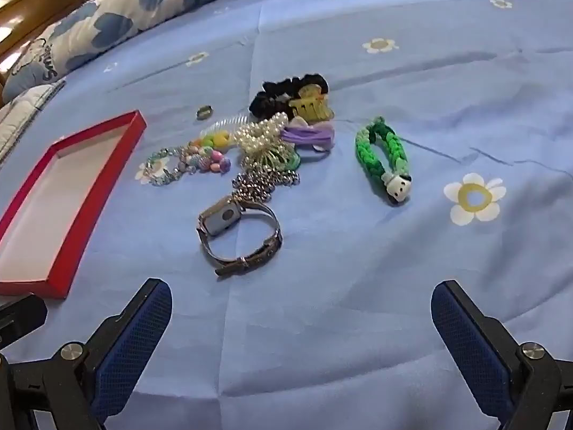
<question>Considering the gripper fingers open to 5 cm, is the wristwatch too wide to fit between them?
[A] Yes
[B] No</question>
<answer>A</answer>
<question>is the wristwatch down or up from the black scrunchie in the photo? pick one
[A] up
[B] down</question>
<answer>B</answer>
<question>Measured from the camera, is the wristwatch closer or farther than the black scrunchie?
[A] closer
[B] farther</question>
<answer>A</answer>
